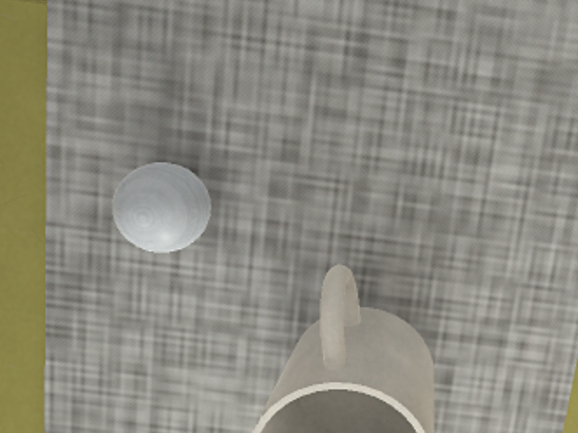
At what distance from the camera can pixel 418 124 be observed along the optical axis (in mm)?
309

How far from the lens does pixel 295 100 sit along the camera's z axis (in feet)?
1.052

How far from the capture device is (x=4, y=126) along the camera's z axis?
1.180 feet

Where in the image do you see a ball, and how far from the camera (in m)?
(161, 206), 0.304 m

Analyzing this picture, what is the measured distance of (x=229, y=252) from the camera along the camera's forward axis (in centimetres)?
34.7

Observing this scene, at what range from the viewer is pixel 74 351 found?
380mm

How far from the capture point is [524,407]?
331 mm
